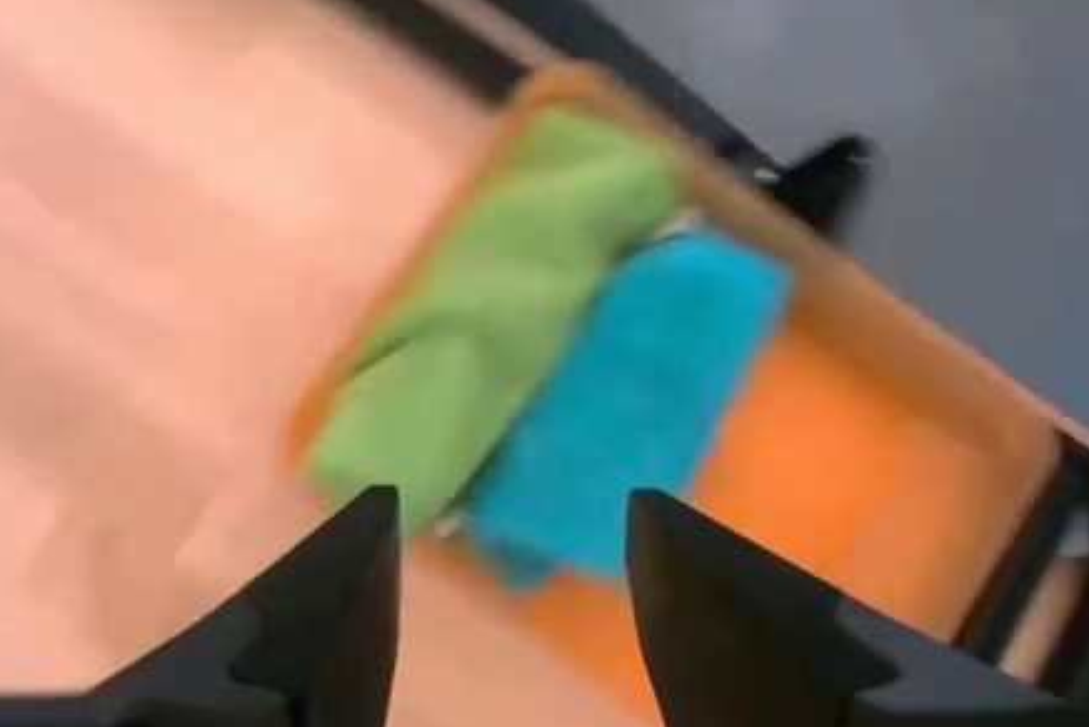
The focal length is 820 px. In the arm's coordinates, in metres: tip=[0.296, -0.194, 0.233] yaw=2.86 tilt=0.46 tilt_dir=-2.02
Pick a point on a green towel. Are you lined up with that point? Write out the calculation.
Green towel: pixel (493, 326)
Going straight down, the gripper lands at: (451, 488)
Error right in the image ~ 0.017 m
Error up in the image ~ 0.059 m
Image right, in the arm's axes = (cos(yaw), sin(yaw)) = (cos(2.86), sin(2.86)) = (-0.961, 0.278)
Image up, in the arm's axes = (-sin(yaw), cos(yaw)) = (-0.278, -0.961)
Move = error right * image right + error up * image up = 0.017 * (-0.961, 0.278) + 0.059 * (-0.278, -0.961) = (-0.033, -0.052) m
Target = tip + move = (0.296, -0.194) + (-0.033, -0.052) = (0.263, -0.246) m
Distance to move = sqrt((-0.033)**2 + (-0.052)**2) = 0.062 m
Lined up (within 0.02 m)? 0.062 >= 0.02, so no
